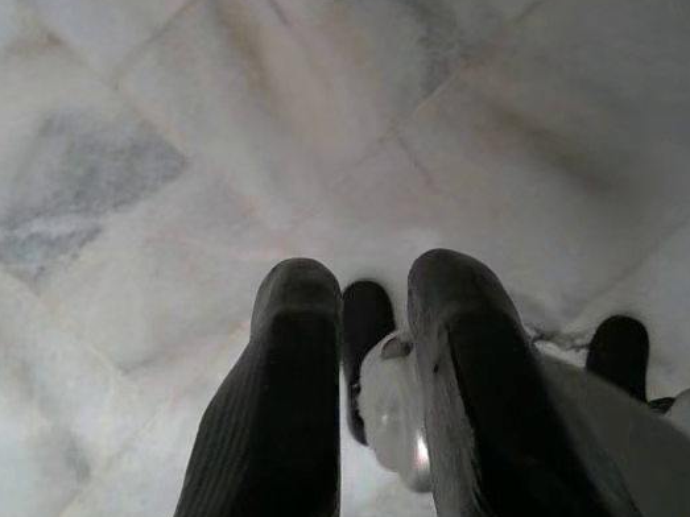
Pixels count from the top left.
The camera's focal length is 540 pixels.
**Question:** What depth would a depth sensor at the camera report for pixel (63,56)? Reply in plain English.
**Answer:** In camera coordinates, pixel (63,56) has a depth of 63.7 centimetres.

**Question:** Determine the distance from pixel (63,56) to pixel (86,433). Reply in plain English.
**Answer:** Pixel (63,56) and pixel (86,433) are 46.0 centimetres apart.

**Question:** Estimate the distance between the camera and pixel (139,478). Reply in plain English.
**Answer:** The distance from the camera to pixel (139,478) comes out to 65.4 centimetres.

